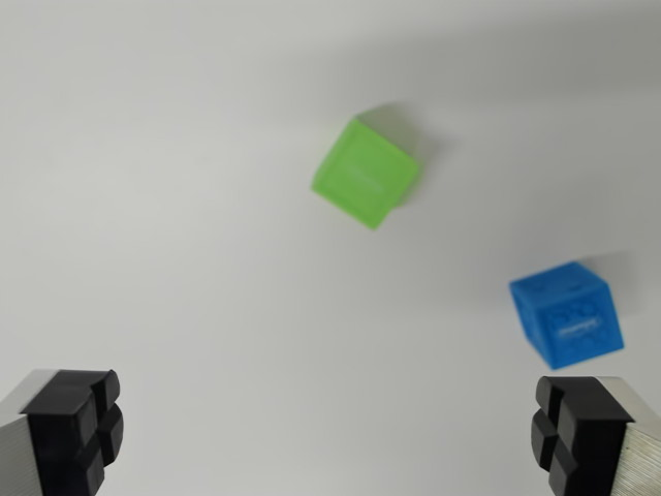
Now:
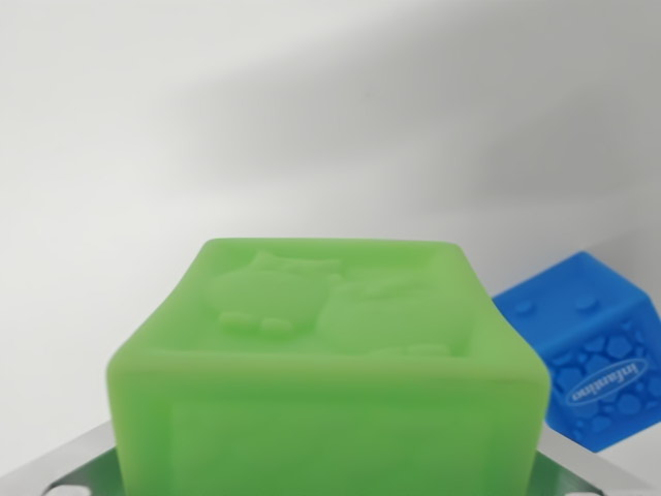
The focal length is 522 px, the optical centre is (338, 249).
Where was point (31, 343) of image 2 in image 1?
[245, 256]
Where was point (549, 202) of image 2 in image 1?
[562, 228]
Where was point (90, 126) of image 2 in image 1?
[320, 139]
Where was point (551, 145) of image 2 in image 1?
[569, 197]
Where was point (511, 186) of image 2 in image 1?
[543, 216]
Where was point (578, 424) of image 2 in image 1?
[559, 348]
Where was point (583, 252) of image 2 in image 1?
[575, 260]
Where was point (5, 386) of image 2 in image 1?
[220, 280]
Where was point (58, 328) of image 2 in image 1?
[264, 249]
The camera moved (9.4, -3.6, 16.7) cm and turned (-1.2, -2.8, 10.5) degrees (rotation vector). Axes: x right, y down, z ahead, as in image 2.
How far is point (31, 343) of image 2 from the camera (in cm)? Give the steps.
Same point in image 1: (245, 256)
Lens distortion: small
Corrected for the turn = (245, 256) rotated by (1.2, 2.8, -10.5) degrees = (273, 259)
Disparity in x = 273 - 31 = 242 px
Pixels from centre = 273 - 338 = -65 px
Depth = (focal length · move right - pixels from centre · move ahead) / disparity = (522 · 9.4 - (-65) · 16.7) / 242 = (4906.8 - (-1085.5)) / 242 = 5992.3 / 242 = 24.8 cm
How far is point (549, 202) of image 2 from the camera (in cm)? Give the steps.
Same point in image 1: (562, 228)
Lens distortion: small
Corrected for the turn = (562, 228) rotated by (1.2, 2.8, -10.5) degrees = (584, 173)
Disparity in x = 584 - 549 = 35 px
Pixels from centre = 584 - 338 = 246 px
Depth = (focal length · move right - pixels from centre · move ahead) / disparity = (522 · 9.4 - 246 · 16.7) / 35 = (4906.8 - 4108.2) / 35 = 798.6 / 35 = 22.8 cm
